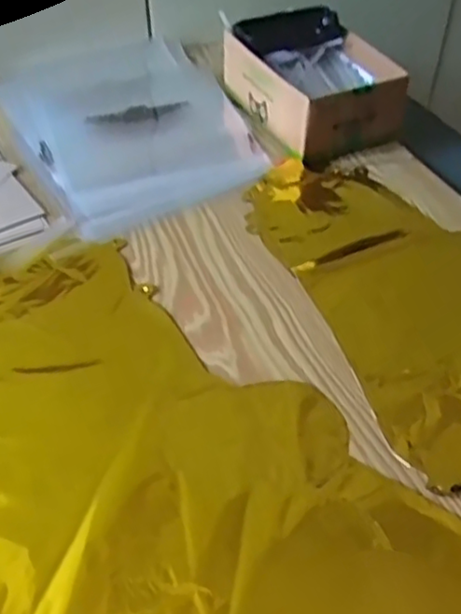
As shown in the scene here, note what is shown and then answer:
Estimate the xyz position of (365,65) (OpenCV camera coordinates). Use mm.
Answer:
(149, -265, 746)

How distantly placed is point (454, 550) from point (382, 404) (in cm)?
11.6

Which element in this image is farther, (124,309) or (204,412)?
(124,309)

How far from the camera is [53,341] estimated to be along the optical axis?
0.517 meters

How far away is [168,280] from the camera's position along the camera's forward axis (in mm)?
570

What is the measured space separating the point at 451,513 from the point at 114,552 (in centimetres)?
21.1

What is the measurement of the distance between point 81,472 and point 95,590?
8.3cm

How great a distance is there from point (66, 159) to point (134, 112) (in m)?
0.110

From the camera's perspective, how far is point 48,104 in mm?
769

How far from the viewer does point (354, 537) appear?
39.2 centimetres

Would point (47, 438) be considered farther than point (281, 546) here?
Yes

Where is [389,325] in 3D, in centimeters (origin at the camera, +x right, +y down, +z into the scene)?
(12.5, 1.4, 51.4)

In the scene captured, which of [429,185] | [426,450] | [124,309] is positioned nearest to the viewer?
[426,450]

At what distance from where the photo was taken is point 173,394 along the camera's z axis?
47.6 cm

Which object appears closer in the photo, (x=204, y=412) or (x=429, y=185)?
(x=204, y=412)

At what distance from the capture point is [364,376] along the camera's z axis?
486 mm

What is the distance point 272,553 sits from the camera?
386 millimetres

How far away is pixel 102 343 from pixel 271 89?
13.38 inches

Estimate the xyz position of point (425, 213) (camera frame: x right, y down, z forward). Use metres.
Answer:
(0.188, -0.090, 0.639)

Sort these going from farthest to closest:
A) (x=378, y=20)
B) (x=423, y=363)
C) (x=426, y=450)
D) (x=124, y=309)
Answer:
1. (x=378, y=20)
2. (x=124, y=309)
3. (x=423, y=363)
4. (x=426, y=450)

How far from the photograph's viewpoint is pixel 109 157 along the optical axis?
0.707 metres

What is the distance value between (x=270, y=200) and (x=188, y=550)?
0.367 m

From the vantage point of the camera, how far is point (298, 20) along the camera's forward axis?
31.26 inches
